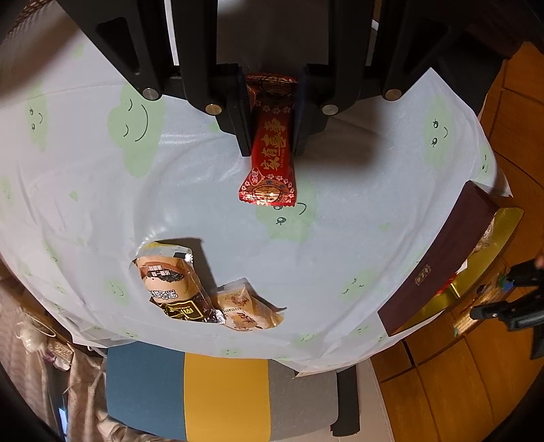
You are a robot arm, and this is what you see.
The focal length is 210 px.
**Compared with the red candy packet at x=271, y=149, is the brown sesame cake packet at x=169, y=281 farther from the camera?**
yes

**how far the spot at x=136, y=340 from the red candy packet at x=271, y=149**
From the spot at x=136, y=340 to the red candy packet at x=271, y=149 it is 40.2 inches.

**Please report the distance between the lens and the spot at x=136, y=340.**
The z-distance from the camera to the spot at x=136, y=340 is 24.6 inches.

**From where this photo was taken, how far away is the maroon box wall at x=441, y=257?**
Looking through the camera, the maroon box wall at x=441, y=257 is about 7.5 inches away.

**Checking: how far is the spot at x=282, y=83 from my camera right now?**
The distance between the lens and the spot at x=282, y=83 is 3.6 inches.

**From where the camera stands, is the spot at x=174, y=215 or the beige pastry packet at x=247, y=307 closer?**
Of the spot at x=174, y=215 and the beige pastry packet at x=247, y=307, the one in front from the camera's view is the spot at x=174, y=215.

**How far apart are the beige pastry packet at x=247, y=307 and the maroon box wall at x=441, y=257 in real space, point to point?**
The maroon box wall at x=441, y=257 lies at a distance from the beige pastry packet at x=247, y=307 of about 9.4 inches.

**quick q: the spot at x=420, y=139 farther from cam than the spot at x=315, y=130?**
yes

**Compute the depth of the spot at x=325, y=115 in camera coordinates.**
Relative to the camera, the spot at x=325, y=115 sits at a depth of 3.1 inches.

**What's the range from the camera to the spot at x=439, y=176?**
From the lens, the spot at x=439, y=176 is about 6.1 inches away.

